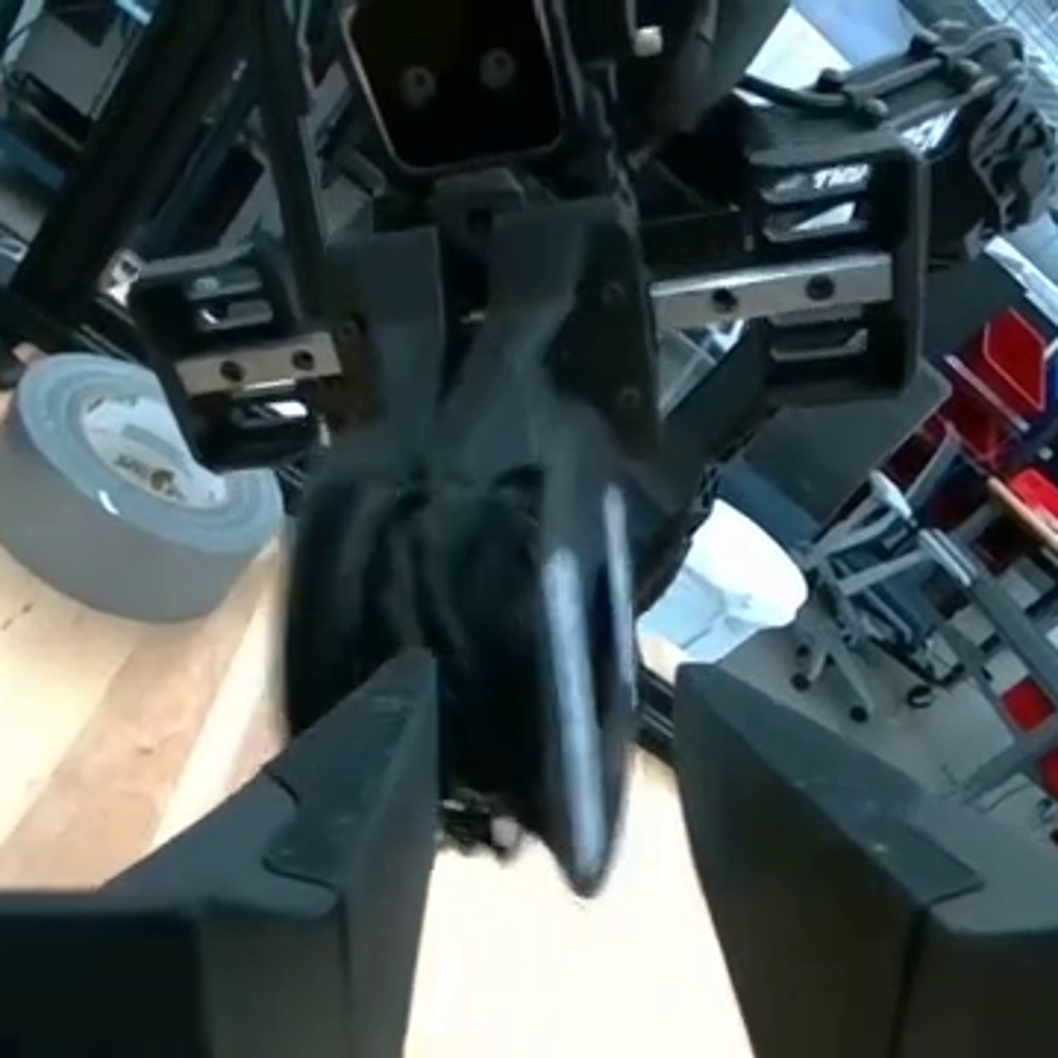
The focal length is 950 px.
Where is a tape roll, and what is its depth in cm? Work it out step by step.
Pixel: (136, 530)
Opposite edges: (9, 407), (231, 586)
Apparent span = √((231 − 9)² + (586 − 407)²) = 285 px
Real span ≈ 12.2 cm
Distance = focal length × real span ÷ apparent span = 950 × 12.2 ÷ 285 = 40.7 cm
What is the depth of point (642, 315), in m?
0.19
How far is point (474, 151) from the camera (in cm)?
20.8
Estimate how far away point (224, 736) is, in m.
0.41
